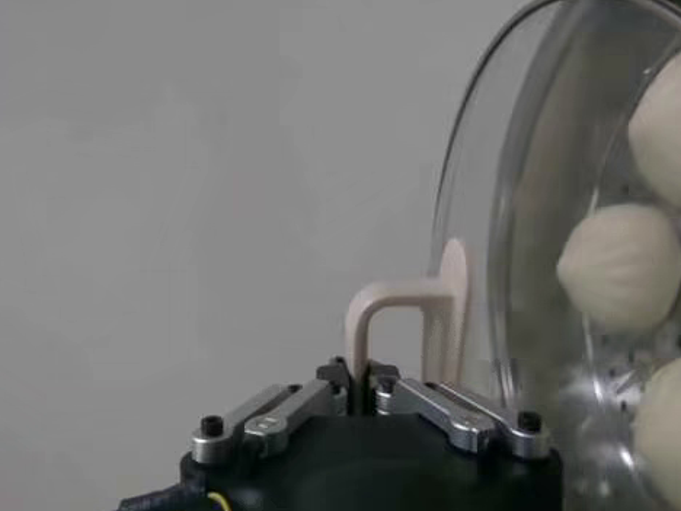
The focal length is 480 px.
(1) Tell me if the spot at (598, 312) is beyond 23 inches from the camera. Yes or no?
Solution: no
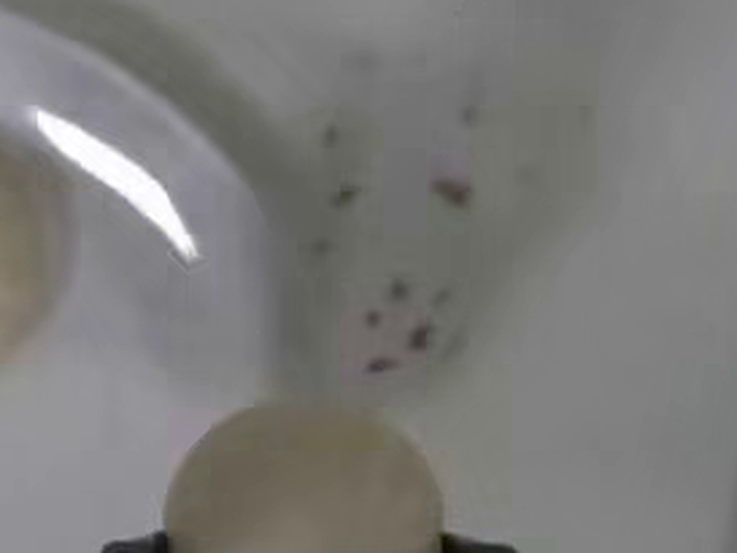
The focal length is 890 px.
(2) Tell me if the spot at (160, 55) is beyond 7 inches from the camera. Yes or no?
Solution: yes
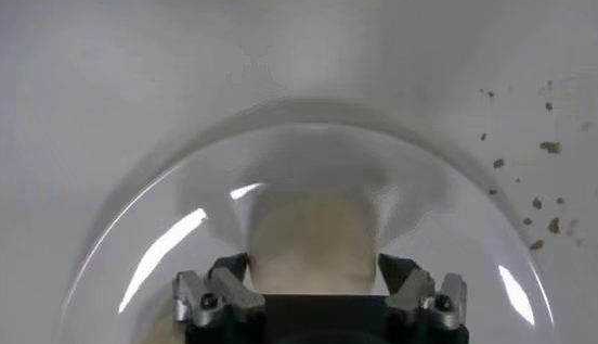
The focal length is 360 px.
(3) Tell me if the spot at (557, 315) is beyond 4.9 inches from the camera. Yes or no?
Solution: yes
